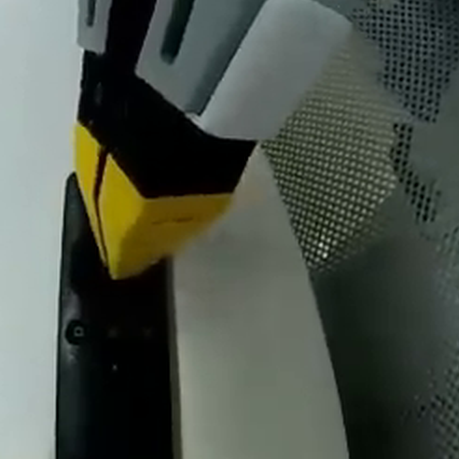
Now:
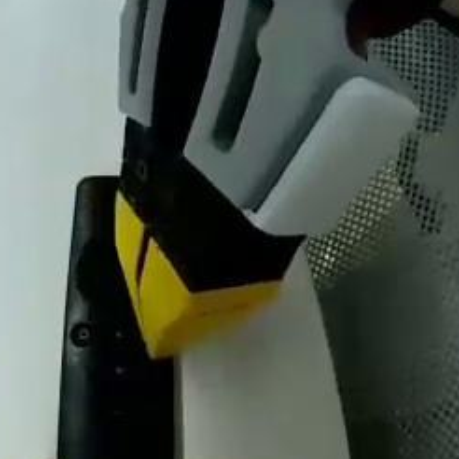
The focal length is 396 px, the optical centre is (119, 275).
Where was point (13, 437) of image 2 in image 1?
[10, 438]
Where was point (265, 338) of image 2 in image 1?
[261, 330]
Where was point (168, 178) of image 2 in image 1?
moved
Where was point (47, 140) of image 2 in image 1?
[34, 133]
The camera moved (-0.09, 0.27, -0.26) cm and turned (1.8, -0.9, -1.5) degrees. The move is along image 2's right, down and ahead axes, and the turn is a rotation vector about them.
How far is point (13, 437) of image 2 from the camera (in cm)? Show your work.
In image 1: (10, 438)
Lens distortion: too large to triangulate
Depth by eye ≈ 13.0 cm
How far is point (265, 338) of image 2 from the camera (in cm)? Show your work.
In image 1: (261, 330)
Lens distortion: too large to triangulate
Depth by eye ≈ 14.6 cm
